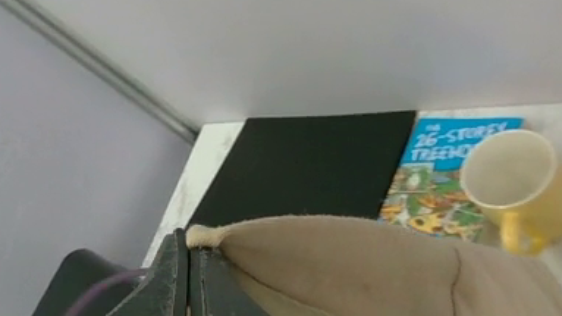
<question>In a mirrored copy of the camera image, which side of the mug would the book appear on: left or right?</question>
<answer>right</answer>
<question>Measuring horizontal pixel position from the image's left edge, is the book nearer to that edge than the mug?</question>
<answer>yes</answer>
